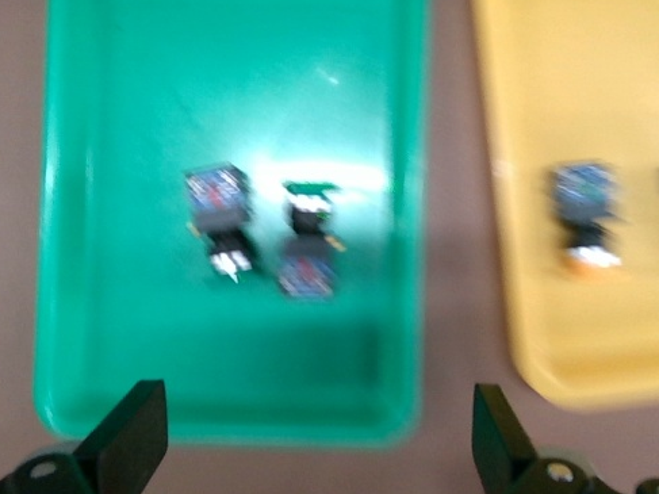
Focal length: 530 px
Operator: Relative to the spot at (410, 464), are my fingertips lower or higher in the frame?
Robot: The fingertips are higher in the frame.
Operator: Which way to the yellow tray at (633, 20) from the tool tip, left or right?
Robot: Pretty sure it's right.
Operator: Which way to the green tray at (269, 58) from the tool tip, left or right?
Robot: Pretty sure it's left.
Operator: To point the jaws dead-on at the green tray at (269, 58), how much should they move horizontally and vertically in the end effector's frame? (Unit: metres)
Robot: You'd move 0.051 m left and 0.140 m up.
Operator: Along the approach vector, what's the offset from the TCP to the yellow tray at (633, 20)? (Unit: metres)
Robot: The yellow tray at (633, 20): 0.235 m.
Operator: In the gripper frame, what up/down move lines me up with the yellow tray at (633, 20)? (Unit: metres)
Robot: It's 0.169 m up in the gripper's frame.
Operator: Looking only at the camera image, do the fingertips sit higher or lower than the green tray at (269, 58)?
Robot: In the camera image, the fingertips appear lower than the green tray at (269, 58).
